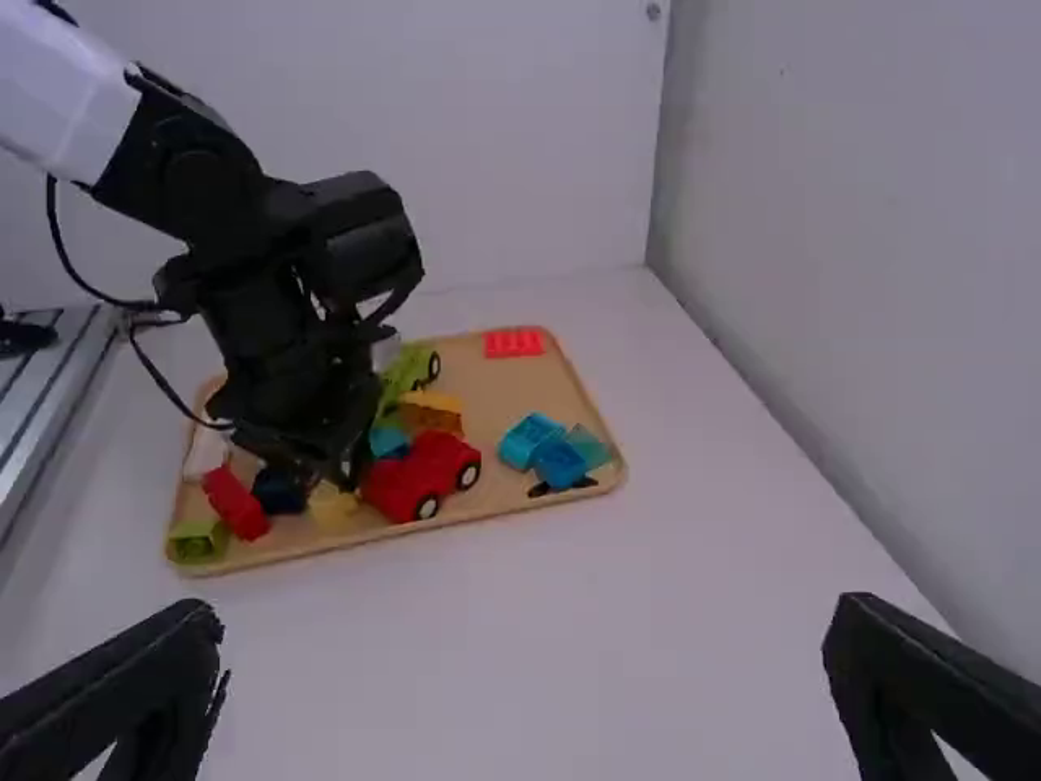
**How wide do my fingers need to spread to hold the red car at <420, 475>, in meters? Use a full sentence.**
The width across the red car at <420, 475> works out to 0.052 m.

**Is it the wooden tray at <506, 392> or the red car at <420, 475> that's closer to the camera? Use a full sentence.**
Comparing how far the wooden tray at <506, 392> and the red car at <420, 475> are from the camera, the nearer is the red car.

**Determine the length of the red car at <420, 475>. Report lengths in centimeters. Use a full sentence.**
The span of the red car at <420, 475> along its longest direction is 9.3 cm.

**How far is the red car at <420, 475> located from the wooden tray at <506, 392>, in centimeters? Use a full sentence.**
The straight-line distance between the red car at <420, 475> and the wooden tray at <506, 392> is 16.3 cm.

